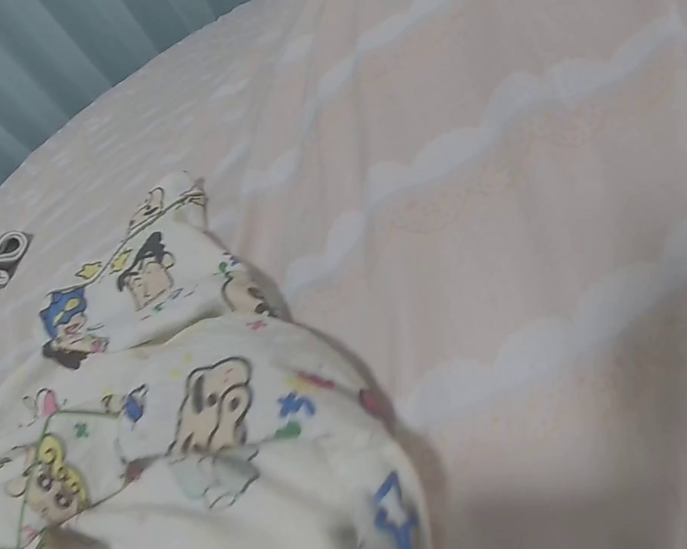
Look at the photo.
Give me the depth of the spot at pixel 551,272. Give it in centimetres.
approx. 9.8 cm
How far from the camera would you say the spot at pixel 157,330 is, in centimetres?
approx. 19.5 cm
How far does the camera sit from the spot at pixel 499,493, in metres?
approx. 0.084 m
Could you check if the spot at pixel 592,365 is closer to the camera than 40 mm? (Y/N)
N
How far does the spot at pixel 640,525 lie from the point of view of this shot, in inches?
approx. 2.3 in
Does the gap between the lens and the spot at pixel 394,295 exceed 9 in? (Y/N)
N
